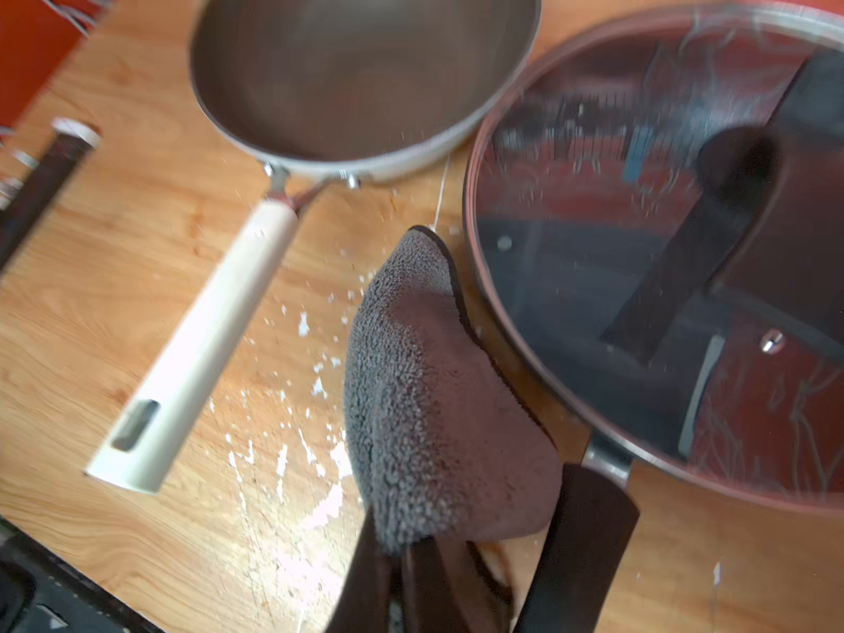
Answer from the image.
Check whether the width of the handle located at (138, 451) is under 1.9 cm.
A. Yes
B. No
B.
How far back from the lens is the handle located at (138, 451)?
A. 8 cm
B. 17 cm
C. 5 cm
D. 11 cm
B.
